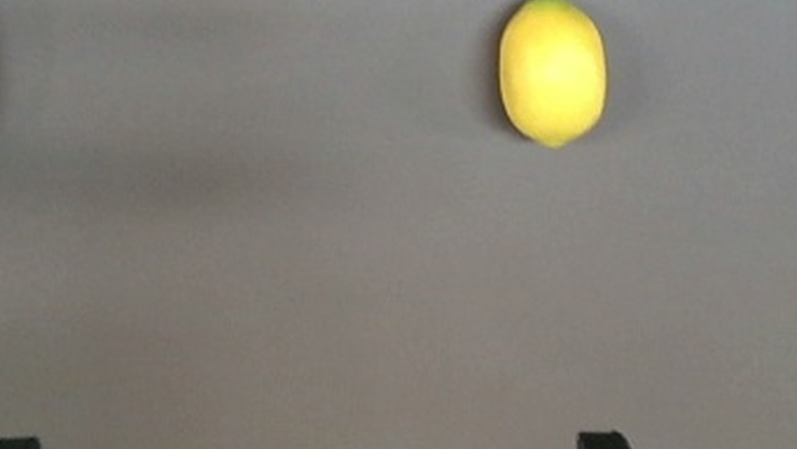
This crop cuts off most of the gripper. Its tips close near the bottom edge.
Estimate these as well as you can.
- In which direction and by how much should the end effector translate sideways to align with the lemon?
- Right 11.3 cm
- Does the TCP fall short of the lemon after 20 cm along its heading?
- Yes
